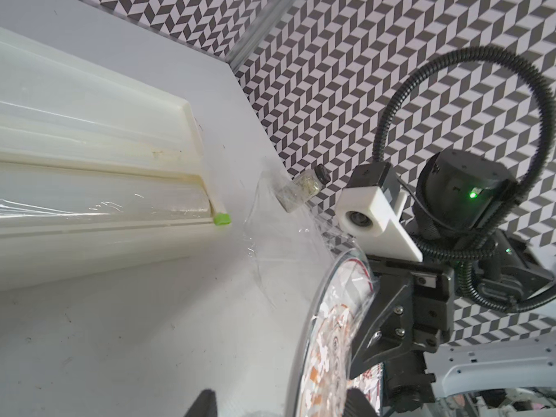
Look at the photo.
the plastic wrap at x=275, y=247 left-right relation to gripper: right
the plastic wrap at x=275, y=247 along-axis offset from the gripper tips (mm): 404
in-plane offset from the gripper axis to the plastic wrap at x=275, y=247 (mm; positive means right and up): 47, -192
